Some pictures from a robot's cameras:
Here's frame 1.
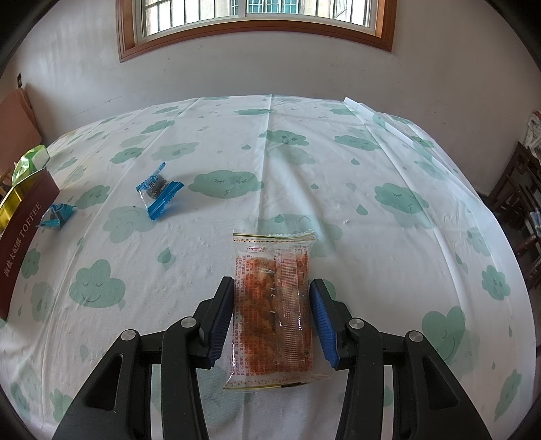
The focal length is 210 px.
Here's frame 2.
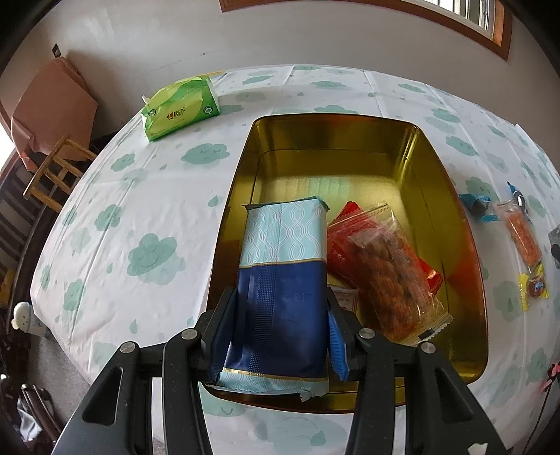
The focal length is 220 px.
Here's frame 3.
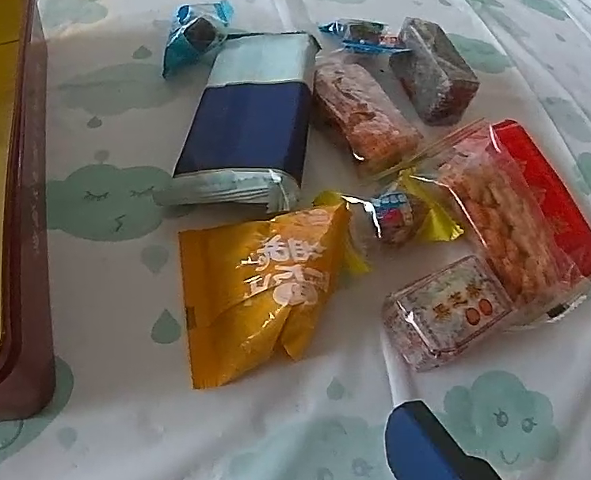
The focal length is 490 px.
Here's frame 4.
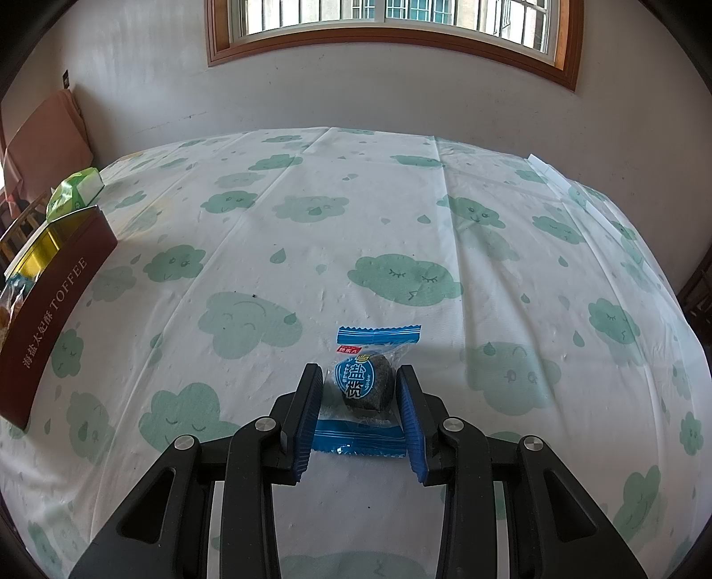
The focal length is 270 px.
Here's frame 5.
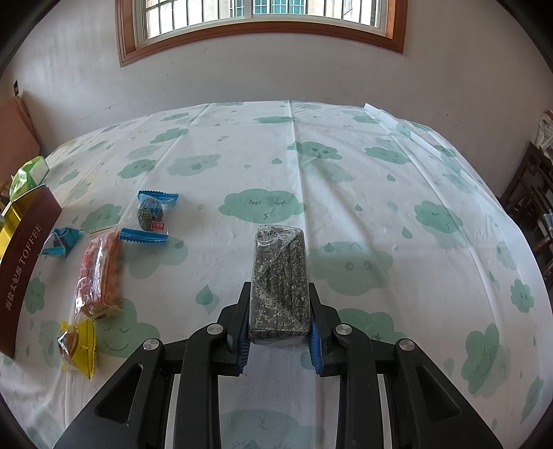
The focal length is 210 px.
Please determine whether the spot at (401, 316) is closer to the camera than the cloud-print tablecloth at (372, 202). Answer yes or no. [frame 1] Yes.
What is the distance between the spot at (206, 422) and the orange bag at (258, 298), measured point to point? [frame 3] Around 4.9 cm.
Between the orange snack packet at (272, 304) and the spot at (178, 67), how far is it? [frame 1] Straight line: 127.4 cm.
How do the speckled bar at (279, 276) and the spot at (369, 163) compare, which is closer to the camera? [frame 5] The speckled bar at (279, 276) is nearer.
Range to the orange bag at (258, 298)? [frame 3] Roughly 16.9 cm.
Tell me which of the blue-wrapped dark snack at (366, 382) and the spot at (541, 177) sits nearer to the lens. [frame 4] The blue-wrapped dark snack at (366, 382) is nearer the lens.
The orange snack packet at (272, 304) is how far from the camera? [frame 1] I'd estimate 10.4 cm.
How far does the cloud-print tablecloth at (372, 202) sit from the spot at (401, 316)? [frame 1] That's roughly 11.1 cm.
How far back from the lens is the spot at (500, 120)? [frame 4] Estimated at 76.2 cm.
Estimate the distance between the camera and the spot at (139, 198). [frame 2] That's 23.7 cm.
